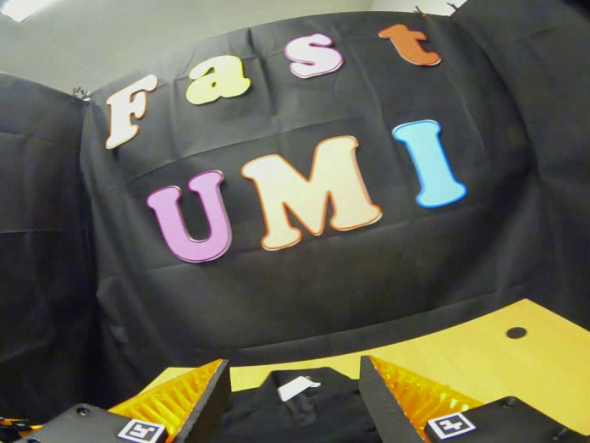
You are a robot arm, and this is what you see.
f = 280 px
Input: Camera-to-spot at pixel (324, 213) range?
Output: Roughly 31.6 inches from the viewpoint.
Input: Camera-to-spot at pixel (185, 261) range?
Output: Roughly 33.2 inches from the viewpoint.
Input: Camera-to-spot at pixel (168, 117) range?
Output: Roughly 35.3 inches from the viewpoint.
